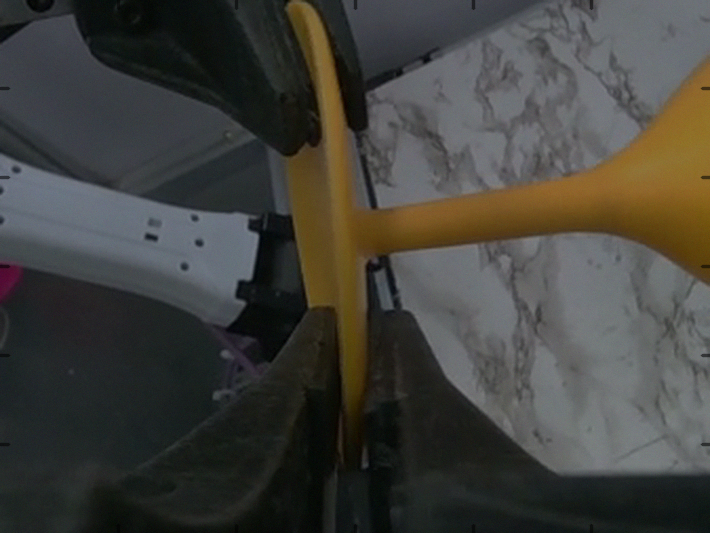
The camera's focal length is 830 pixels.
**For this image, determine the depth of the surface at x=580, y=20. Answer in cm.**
69 cm

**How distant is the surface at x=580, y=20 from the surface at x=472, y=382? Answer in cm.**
33 cm

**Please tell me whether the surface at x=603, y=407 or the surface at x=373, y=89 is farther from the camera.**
The surface at x=373, y=89

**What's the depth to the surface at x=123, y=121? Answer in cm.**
82 cm

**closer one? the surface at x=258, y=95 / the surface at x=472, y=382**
The surface at x=258, y=95

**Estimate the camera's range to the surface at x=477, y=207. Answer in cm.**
14 cm

